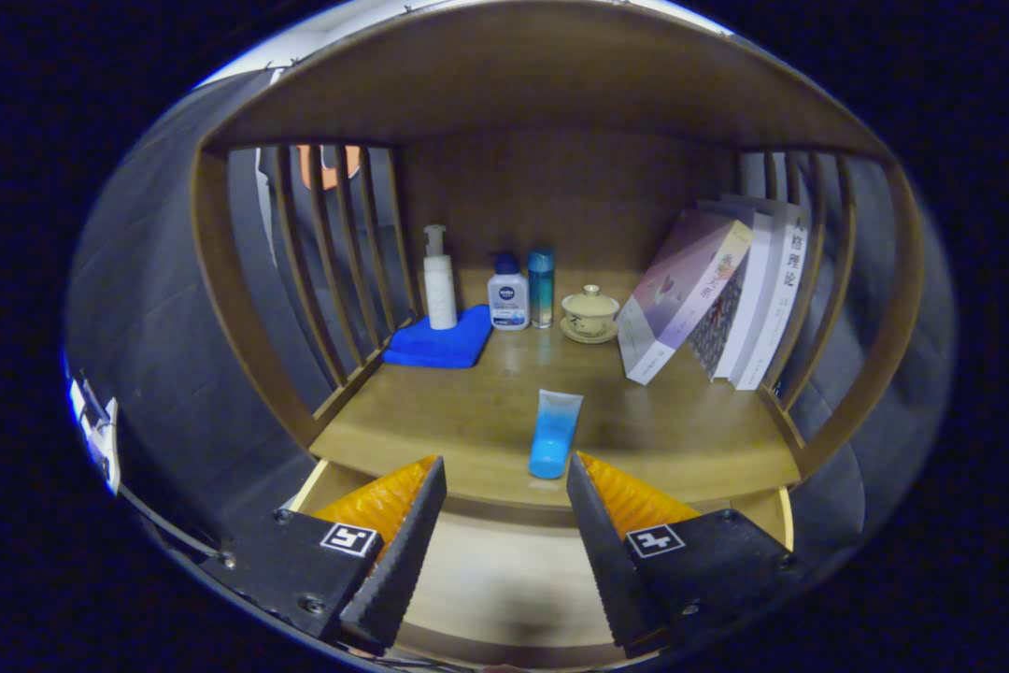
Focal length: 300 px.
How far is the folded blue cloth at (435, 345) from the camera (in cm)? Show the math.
Actual span ≈ 15.6 cm
Endpoints: (383, 357), (489, 333)
Span in the image = √((489 - 383)² + (357 - 333)²) = 109 px
Depth = focal length × actual span / span in the image = 300 × 15.6 / 109 = 42.9 cm
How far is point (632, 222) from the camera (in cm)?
38.4
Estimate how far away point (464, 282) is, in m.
0.489
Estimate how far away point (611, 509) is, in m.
0.090
